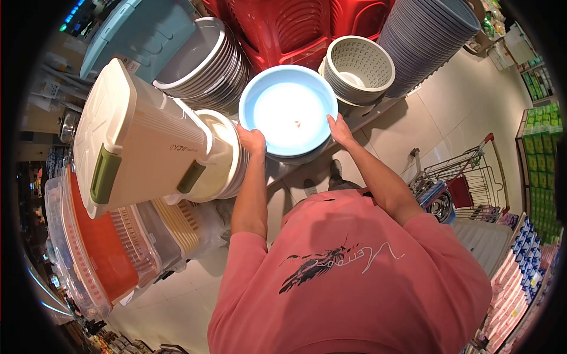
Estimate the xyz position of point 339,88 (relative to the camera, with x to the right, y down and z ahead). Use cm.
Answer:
(17.1, -33.1, 57.2)

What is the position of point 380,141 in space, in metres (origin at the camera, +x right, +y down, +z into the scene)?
(0.768, -0.349, 1.422)

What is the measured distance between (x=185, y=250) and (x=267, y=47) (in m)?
0.787

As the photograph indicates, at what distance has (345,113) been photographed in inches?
33.30

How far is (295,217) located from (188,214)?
0.539m

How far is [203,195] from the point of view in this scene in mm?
569

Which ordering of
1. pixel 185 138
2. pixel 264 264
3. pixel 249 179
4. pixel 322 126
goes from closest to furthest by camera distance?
pixel 264 264 < pixel 185 138 < pixel 249 179 < pixel 322 126

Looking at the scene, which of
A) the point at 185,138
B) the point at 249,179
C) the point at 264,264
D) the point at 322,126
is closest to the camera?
the point at 264,264

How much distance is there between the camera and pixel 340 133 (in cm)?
51.4

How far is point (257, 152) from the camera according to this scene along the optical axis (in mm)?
503

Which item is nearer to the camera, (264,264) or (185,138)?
(264,264)

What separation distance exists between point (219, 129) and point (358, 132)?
118.6cm

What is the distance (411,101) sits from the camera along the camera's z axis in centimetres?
135.1

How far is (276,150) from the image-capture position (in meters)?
0.610

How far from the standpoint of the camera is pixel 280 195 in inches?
58.76

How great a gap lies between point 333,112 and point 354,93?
114 mm

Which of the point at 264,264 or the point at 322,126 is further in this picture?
the point at 322,126

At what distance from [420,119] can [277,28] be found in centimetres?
160.8

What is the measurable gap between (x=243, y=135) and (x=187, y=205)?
0.420 metres

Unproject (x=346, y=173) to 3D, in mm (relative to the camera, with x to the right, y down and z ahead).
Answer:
(430, -62, 1401)

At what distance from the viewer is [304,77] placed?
0.580 m

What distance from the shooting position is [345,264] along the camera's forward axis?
248mm
